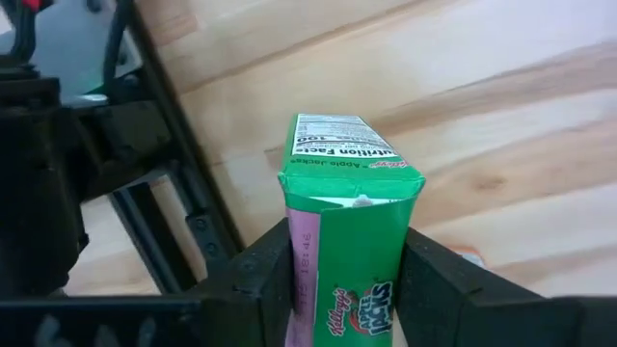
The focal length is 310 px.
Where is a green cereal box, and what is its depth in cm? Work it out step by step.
Position in the image: (349, 226)
Edges: (290, 230), (407, 230)
Size in pixels = 407 - 290 = 117 px
Actual size ≈ 3.0 cm
Distance from the camera = focal length · actual size / size in pixels = 310 · 3.0 / 117 = 7.9 cm
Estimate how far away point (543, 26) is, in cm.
17.6
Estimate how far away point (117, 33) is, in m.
0.167
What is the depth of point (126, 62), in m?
0.179
